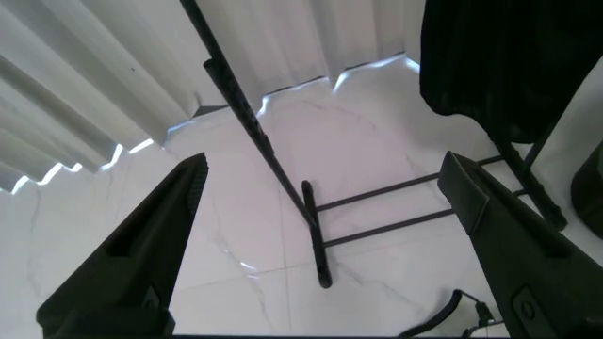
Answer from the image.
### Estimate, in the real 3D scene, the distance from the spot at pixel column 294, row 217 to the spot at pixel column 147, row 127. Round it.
0.92 metres

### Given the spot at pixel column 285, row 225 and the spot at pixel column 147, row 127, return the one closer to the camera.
the spot at pixel column 285, row 225

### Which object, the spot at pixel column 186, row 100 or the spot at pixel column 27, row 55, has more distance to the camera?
the spot at pixel column 186, row 100

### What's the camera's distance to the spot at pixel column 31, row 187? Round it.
1.72 metres

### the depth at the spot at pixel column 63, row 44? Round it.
1.17 metres

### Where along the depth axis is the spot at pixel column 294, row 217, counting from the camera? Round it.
1.17 metres

